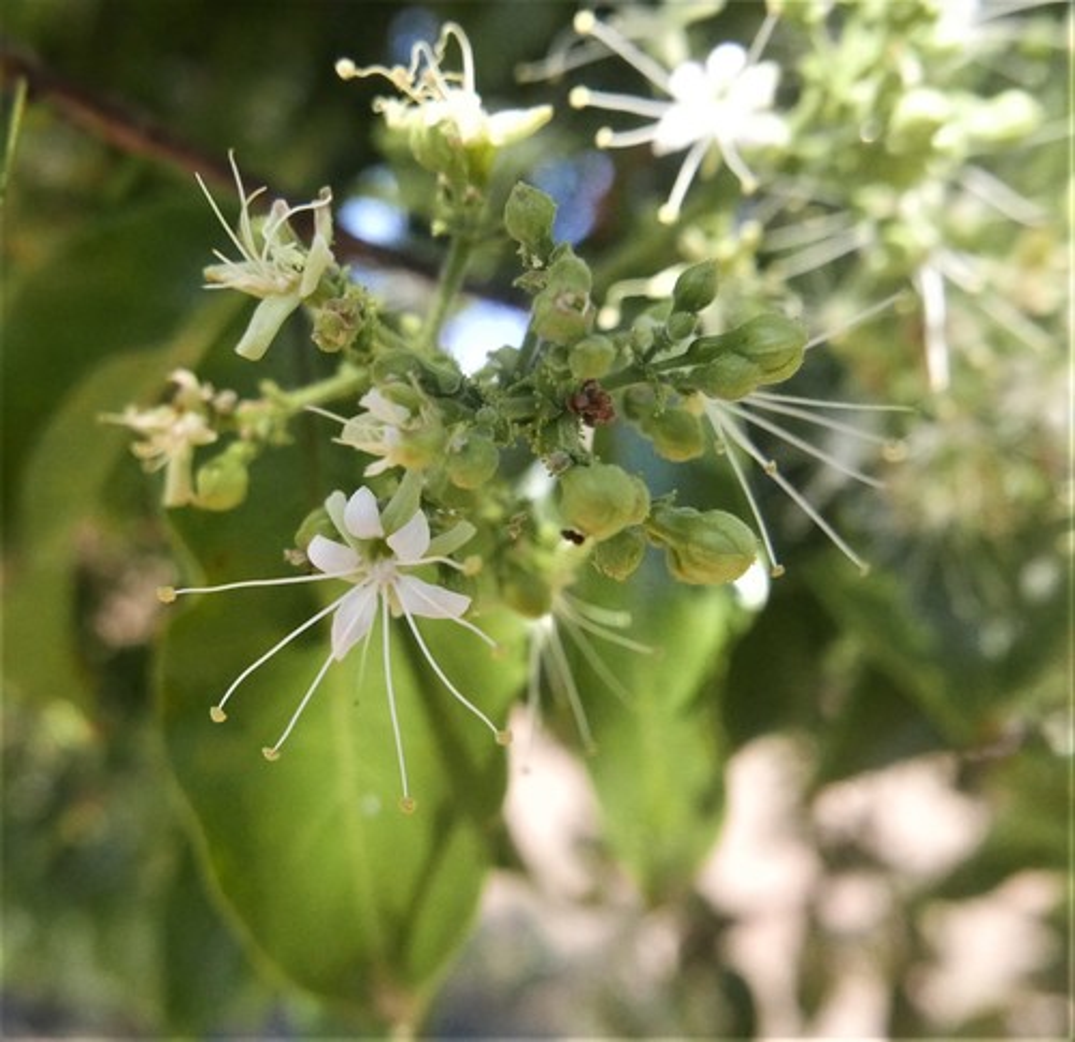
how wide the green leaf near x=332, y=772 is? A rough figure will do.
=> ~3 cm
Is the cluster of flower buds near x=480, y=413 more than 1.8 cm in width?
=> Yes
I'm about to grab the flower with long stamens near x=370, y=600. How wide is it? A rough figure will do.
=> ~3 cm
